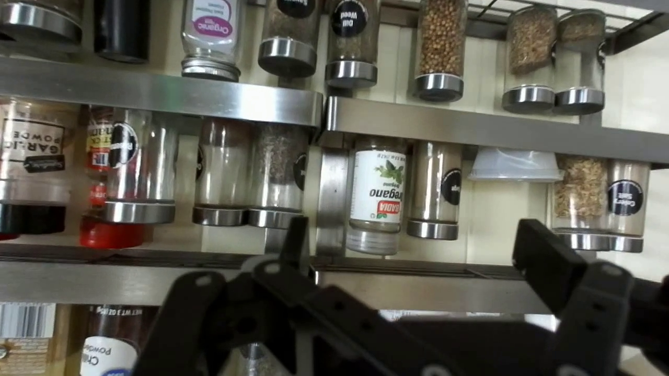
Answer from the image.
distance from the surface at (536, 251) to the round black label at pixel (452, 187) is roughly 18.4 centimeters
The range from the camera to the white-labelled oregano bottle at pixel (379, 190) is 30.9 centimeters.
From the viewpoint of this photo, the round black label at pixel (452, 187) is 32.2 centimeters away.
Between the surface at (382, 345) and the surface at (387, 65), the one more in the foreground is the surface at (382, 345).
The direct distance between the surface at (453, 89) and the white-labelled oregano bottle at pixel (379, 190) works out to 10.8 centimeters.
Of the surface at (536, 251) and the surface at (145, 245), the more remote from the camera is the surface at (145, 245).
